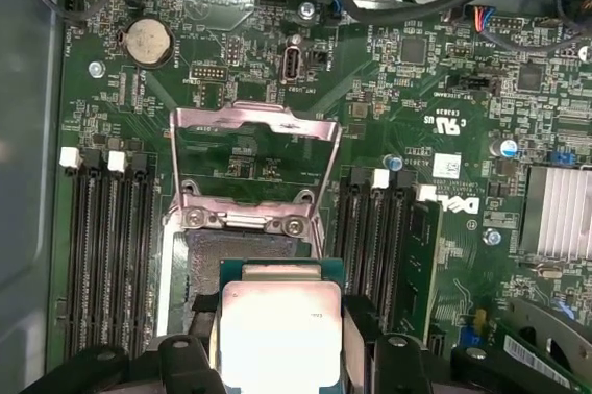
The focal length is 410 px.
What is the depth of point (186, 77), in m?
0.193
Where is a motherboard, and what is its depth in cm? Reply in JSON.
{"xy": [438, 165], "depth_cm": 19.9}
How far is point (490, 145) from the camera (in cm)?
19.8
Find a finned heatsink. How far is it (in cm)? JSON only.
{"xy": [558, 210], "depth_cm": 18.8}
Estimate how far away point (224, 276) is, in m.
0.144
